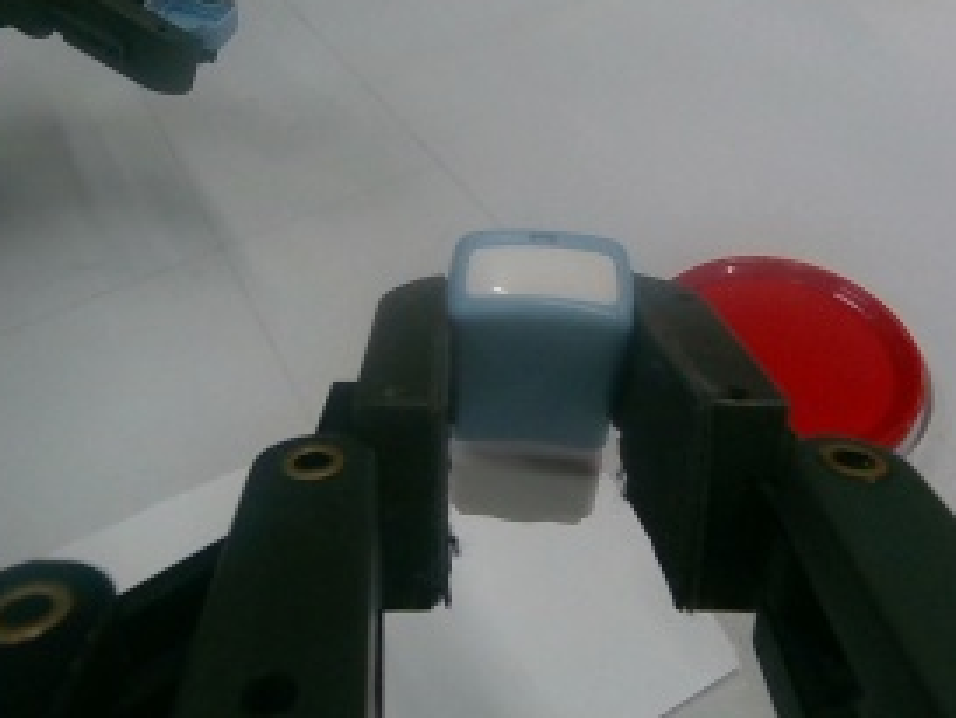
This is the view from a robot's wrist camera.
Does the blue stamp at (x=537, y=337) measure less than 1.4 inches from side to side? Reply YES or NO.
YES.
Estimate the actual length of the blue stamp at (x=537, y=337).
About 1.2 inches.
